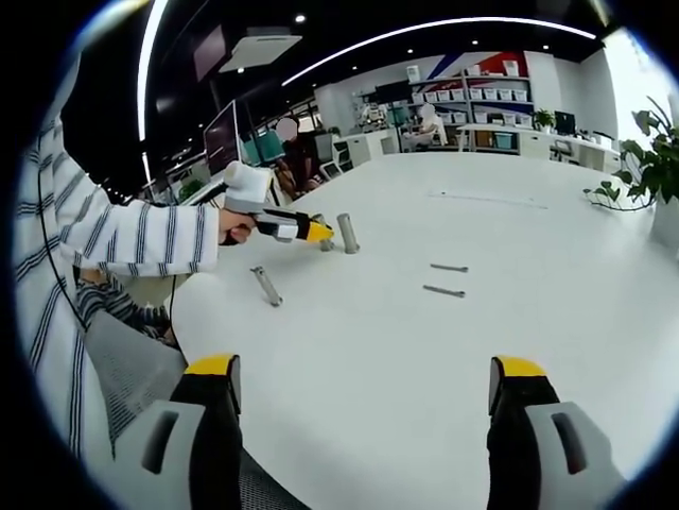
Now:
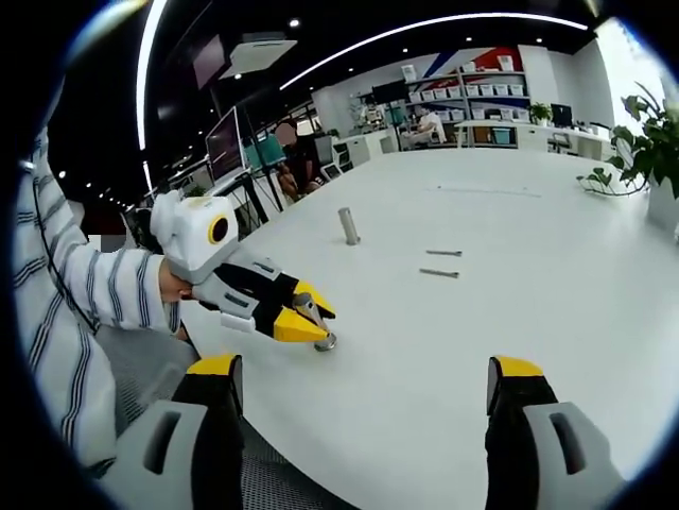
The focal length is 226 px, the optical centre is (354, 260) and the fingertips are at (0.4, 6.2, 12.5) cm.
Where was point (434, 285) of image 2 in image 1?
[437, 301]
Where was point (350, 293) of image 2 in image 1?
[347, 307]
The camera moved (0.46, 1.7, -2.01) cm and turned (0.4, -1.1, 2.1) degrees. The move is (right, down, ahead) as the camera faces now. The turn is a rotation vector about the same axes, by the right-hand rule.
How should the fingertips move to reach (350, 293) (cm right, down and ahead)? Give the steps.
Same point in image 1: (347, 307)
Lens distortion: small
Corrected for the turn = (347, 307) rotated by (-0.4, 1.1, -2.1) degrees = (353, 309)
Parallax in y = 309 - 293 = 16 px
Pixels from centre = 309 - 260 = 49 px
Depth = (focal length × move down - pixels from centre × move ahead) / parallax = (226 × 1.7 - 49 × (-2.01)) / 16 = (384.2 - (-98.49)) / 16 = 482.69 / 16 = 30.2 cm
Right of the camera = (x - centre x) × depth / focal length = (350 - 354) × 30.2 / 226 = -0.5 cm
Down from the camera = (y - centre y) × depth / focal length = (293 - 260) × 30.2 / 226 = 4.4 cm
From the fingertips = (right, down, depth) - fingertips = (-0.5, 4.4, 30.2) - (0.4, 6.2, 12.5) = (-0.9, -1.8, 17.7) cm
If I closed now, would that point be between the fingertips? no
